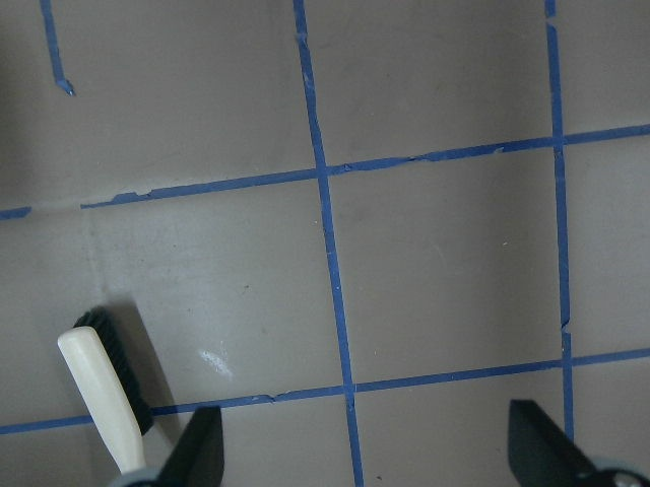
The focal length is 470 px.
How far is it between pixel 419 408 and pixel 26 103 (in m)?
0.512

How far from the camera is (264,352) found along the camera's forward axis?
0.508 metres

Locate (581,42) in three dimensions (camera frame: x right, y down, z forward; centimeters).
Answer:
(24.2, -19.2, 44.7)

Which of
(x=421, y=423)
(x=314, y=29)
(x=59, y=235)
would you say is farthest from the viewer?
(x=421, y=423)

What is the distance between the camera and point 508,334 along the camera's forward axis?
1.648ft

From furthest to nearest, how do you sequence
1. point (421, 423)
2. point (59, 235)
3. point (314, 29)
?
point (421, 423)
point (59, 235)
point (314, 29)

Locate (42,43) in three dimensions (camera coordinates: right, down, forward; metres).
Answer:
(-0.273, -0.193, 0.450)

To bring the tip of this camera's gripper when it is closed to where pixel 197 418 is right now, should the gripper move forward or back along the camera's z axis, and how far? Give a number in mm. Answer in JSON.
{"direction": "back", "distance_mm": 25}

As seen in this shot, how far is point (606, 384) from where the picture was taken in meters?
0.513

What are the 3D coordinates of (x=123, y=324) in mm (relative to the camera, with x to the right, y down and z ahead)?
(-217, 86, 504)

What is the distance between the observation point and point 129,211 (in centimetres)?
48.1

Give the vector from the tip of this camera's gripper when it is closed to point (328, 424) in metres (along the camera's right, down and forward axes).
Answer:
(-0.010, 0.143, 0.363)

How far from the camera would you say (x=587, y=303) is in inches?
19.53

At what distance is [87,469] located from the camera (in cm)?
53.6

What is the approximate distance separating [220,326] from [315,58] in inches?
11.37

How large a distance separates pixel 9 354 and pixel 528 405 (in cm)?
55.6

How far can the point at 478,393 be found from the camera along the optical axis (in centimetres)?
51.6

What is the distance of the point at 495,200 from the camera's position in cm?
47.6

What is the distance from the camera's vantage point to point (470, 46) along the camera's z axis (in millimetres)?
448

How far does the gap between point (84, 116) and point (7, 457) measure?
0.398m

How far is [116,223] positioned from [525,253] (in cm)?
42.1

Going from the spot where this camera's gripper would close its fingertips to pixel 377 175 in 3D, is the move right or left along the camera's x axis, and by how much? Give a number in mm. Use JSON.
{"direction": "right", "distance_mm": 38}

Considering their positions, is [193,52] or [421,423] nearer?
[193,52]

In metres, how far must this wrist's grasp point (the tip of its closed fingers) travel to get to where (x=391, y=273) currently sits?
0.336

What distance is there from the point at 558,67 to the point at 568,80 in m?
0.016

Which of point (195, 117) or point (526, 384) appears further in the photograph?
point (526, 384)
